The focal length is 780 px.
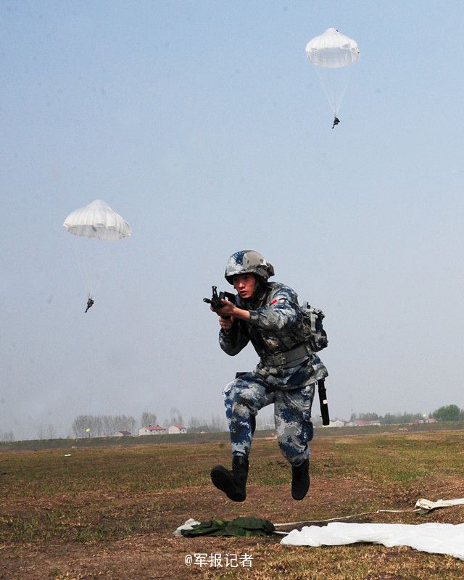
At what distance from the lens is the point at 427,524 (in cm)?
1187

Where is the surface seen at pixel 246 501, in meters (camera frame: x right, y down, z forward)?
(0.35, 4.94, 18.23)

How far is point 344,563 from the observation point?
9.52 m

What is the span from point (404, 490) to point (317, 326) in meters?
11.5

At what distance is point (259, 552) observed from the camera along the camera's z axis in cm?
1069

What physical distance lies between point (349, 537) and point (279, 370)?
387cm

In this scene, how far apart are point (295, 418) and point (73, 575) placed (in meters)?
3.43

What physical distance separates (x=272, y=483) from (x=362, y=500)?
17.1 feet

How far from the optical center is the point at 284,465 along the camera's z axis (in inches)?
1161

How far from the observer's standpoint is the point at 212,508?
17359mm

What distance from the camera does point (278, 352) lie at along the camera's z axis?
839 cm

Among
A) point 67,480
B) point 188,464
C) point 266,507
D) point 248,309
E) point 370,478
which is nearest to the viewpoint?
point 248,309

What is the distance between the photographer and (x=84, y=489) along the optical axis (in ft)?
80.0

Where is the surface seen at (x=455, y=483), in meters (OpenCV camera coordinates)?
(5.16, 4.46, 18.00)

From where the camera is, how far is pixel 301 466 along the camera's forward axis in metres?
8.91

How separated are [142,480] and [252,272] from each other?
20090 mm

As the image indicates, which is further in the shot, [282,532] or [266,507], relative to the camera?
[266,507]

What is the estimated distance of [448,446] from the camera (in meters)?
40.0

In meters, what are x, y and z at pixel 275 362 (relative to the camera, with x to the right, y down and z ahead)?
(0.47, 0.78, 8.38)

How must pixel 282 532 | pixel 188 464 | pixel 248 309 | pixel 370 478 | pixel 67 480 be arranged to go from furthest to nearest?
pixel 188 464 → pixel 67 480 → pixel 370 478 → pixel 282 532 → pixel 248 309

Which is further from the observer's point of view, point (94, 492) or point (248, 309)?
point (94, 492)

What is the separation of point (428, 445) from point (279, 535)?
105ft

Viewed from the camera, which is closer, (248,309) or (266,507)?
(248,309)
